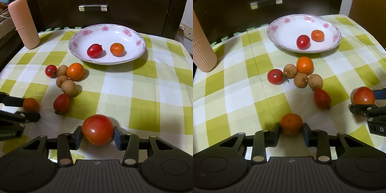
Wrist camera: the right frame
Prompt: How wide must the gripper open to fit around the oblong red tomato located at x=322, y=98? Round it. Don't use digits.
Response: one inch

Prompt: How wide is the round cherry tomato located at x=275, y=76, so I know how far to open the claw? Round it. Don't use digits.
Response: one inch

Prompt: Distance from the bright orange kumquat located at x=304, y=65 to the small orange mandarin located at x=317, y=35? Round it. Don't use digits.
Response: four inches

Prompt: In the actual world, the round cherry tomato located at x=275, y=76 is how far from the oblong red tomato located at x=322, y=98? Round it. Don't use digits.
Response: three inches

